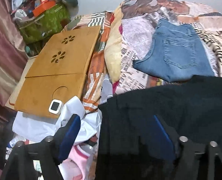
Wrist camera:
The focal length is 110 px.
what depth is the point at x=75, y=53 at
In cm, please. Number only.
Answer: 45
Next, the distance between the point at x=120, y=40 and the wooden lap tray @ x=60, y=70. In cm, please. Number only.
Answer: 25
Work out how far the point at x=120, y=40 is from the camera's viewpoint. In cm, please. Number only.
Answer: 39
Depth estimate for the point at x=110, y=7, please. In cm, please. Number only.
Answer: 115
